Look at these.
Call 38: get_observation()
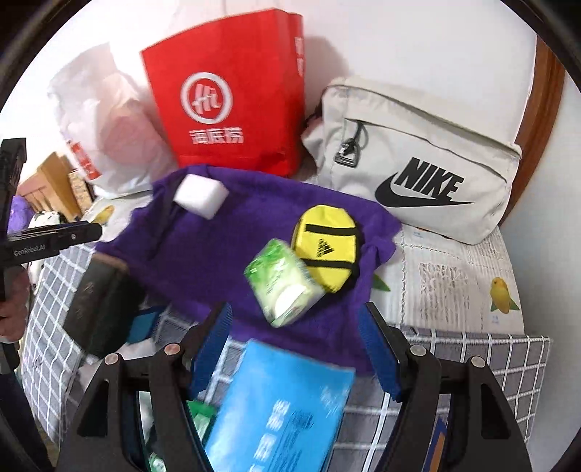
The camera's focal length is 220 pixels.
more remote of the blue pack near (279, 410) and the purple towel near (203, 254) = the purple towel
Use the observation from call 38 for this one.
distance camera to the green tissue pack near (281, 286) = 205 mm
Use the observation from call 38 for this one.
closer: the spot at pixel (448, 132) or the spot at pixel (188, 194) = the spot at pixel (448, 132)
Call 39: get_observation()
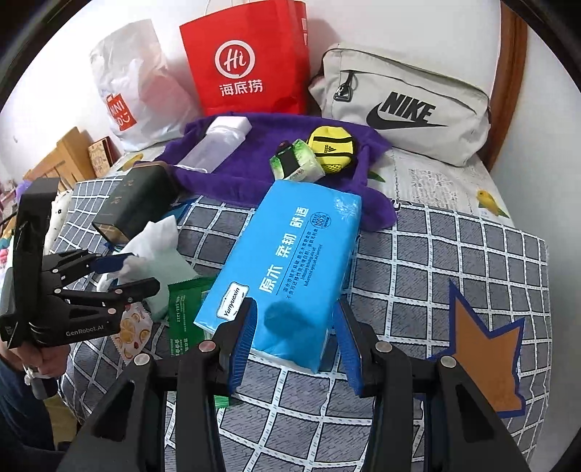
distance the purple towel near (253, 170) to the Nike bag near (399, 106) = 262 mm
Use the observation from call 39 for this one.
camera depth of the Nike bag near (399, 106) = 284 mm
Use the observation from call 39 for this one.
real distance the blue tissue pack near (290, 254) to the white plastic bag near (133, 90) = 467 mm
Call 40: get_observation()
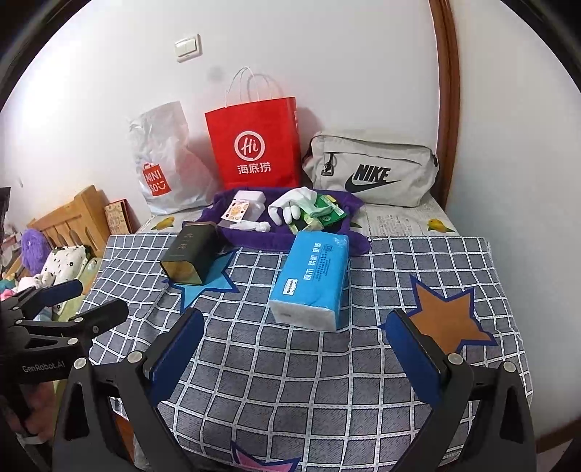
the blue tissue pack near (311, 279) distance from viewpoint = 293 mm
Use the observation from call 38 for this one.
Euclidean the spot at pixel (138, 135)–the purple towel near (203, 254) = 267 mm
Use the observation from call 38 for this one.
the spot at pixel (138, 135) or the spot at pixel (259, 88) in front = the spot at pixel (259, 88)
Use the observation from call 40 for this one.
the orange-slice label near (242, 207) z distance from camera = 513 mm
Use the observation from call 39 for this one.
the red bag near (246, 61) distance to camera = 297 mm
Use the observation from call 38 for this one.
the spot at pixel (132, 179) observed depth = 326 mm
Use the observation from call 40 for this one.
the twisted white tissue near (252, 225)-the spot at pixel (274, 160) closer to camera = the twisted white tissue near (252, 225)
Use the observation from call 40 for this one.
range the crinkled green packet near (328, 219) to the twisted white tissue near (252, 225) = 161 mm
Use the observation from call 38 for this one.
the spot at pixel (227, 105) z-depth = 250 mm
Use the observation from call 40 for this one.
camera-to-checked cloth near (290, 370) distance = 252 mm
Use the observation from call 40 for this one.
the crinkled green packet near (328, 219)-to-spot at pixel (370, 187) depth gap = 75 mm
